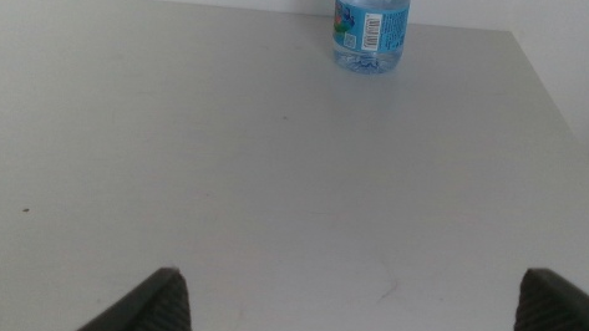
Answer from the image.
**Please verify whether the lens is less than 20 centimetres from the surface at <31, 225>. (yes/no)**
No.

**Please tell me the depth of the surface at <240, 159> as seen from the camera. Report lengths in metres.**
0.407 metres.

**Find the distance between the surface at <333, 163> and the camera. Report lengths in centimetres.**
40.9 centimetres.

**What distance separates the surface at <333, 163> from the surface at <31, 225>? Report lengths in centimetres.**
19.7 centimetres.

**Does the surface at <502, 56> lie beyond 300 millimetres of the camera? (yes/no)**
Yes.

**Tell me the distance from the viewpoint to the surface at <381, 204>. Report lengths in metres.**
0.375 metres.

